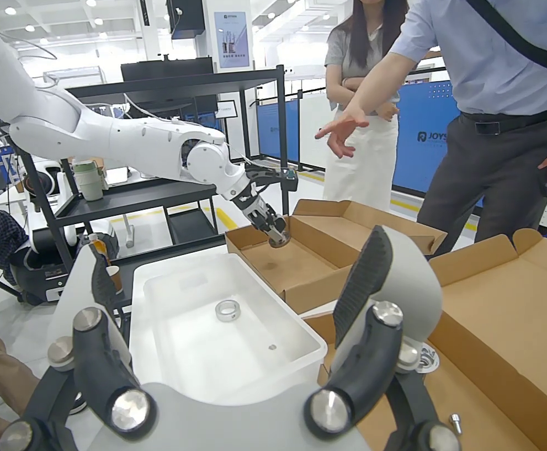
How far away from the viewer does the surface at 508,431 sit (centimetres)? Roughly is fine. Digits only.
31
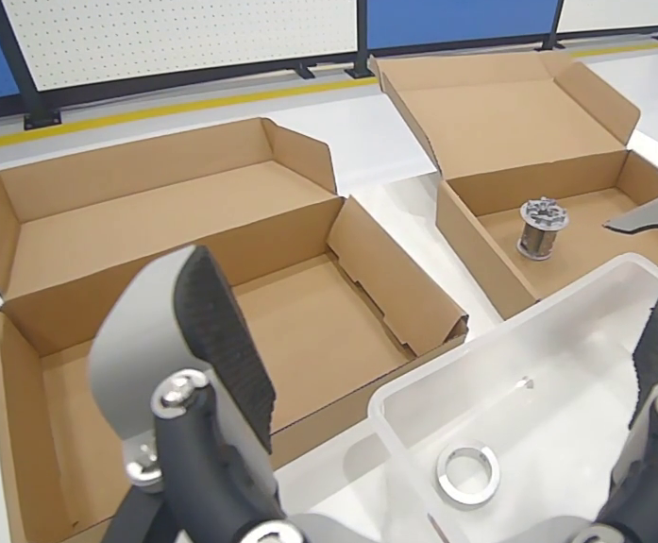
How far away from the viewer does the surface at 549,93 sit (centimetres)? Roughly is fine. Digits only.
65
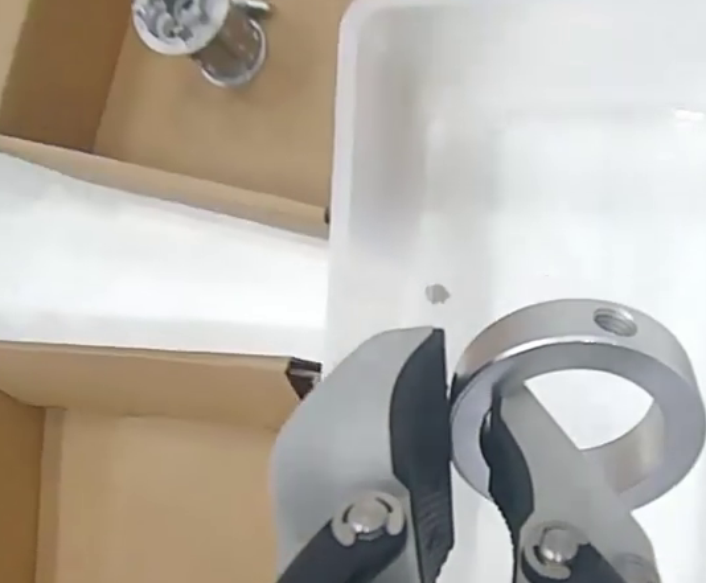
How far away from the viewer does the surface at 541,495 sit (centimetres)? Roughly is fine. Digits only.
10
